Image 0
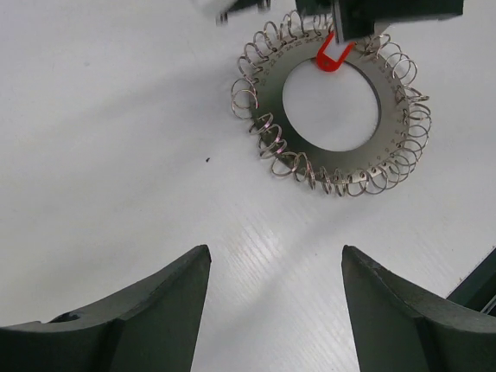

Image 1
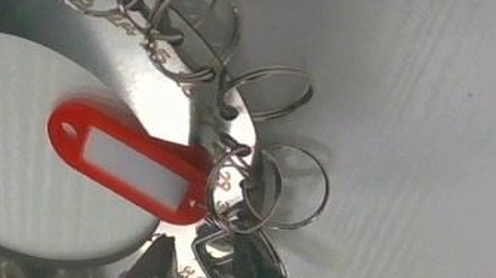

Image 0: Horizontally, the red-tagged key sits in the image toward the right.
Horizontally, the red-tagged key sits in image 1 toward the left.
